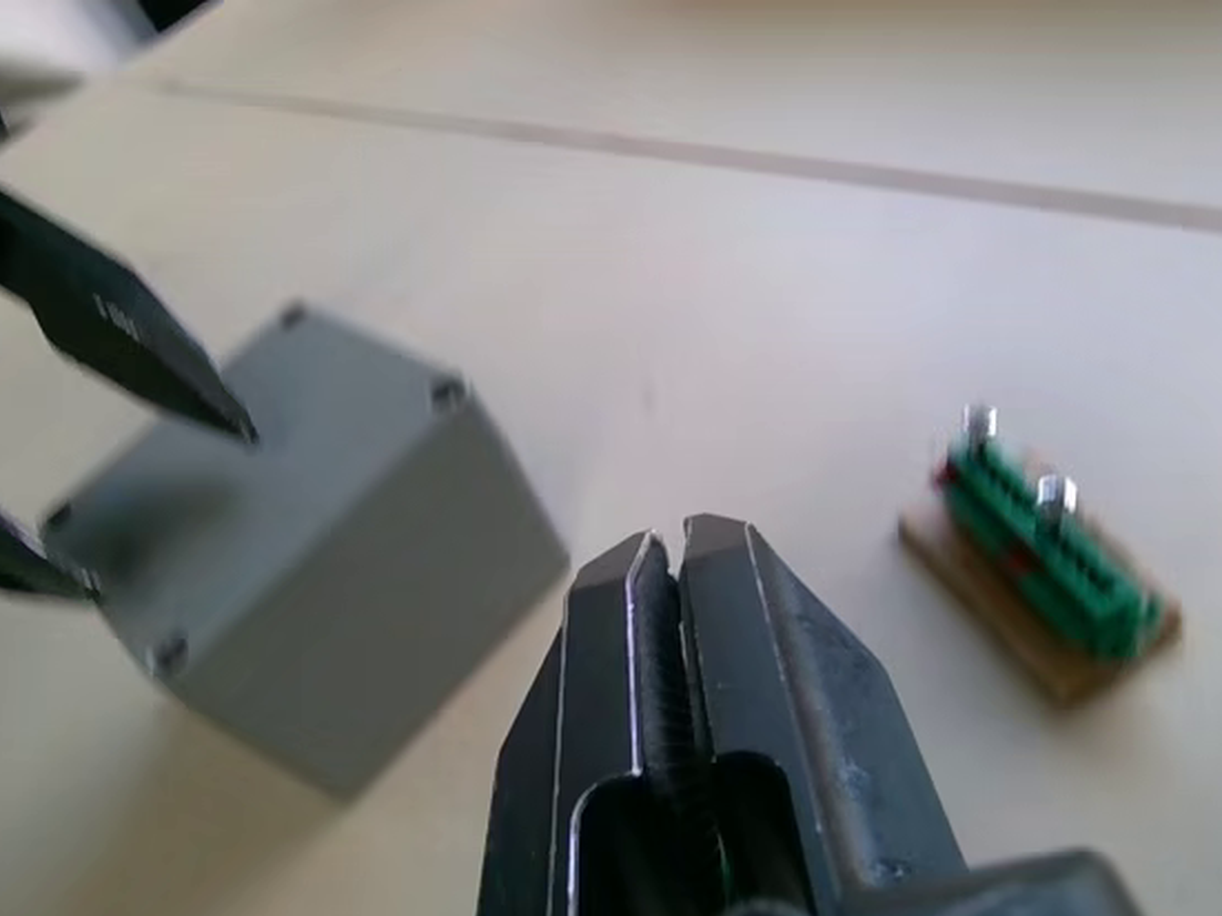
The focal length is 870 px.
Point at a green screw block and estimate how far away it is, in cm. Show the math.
Position in the image: (1074, 586)
Edges: (948, 460), (1141, 649)
Span in the image = √((1141 - 948)² + (649 - 460)²) = 270 px
Real span ≈ 4.8 cm
Distance = focal length · real span / span in the image = 870 · 4.8 / 270 = 15.5 cm
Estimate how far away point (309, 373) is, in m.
0.183
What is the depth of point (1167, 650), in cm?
15.3
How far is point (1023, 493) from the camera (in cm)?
15.7
